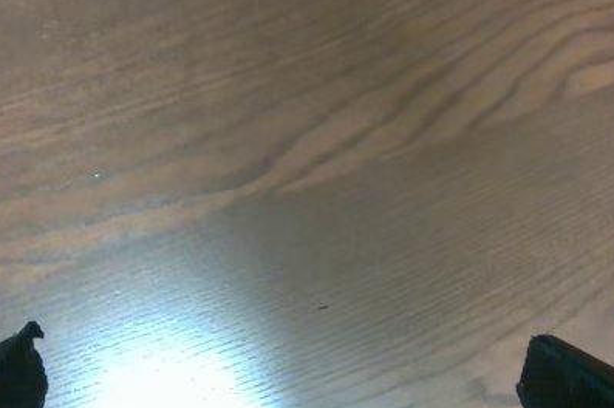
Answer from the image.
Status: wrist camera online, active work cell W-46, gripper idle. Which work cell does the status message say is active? The active work cell is W-46.
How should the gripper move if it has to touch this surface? Slowly and lightly, to avoid scratching it.
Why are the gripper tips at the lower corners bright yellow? They aren't yellow; they're black.
Distance between end-effector fingertips and the point at 175,405? Report lengths in centimeters. Use a full sentence. The separation between the fingertips and the point at 175,405 measures 28.6 cm.
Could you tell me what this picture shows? It shows a close view of a brown wood-grain surface with a bright reflection on it and dark gripper tips poking in at the lower corners.
